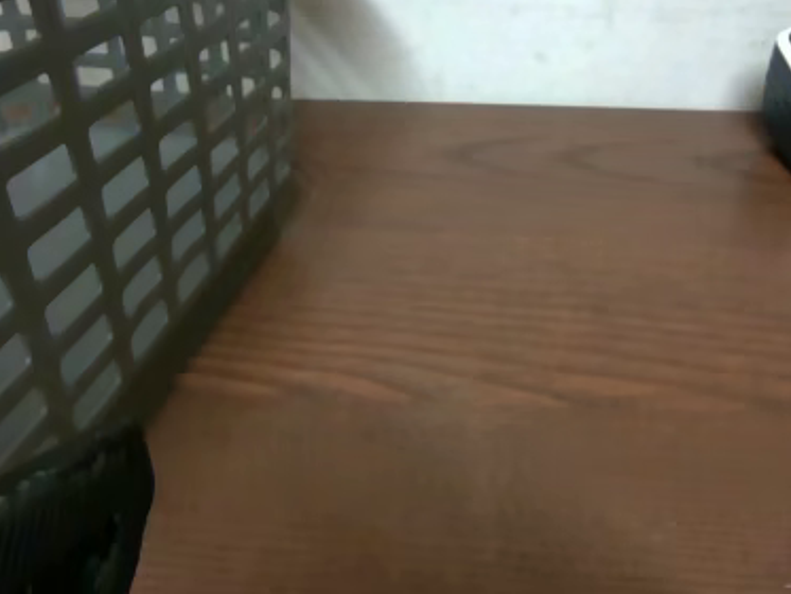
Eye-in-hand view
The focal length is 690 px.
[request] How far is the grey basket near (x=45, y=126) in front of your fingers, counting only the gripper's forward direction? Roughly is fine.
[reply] The grey basket near (x=45, y=126): 12 centimeters.
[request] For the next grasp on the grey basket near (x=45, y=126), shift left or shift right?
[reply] I'm going with left.
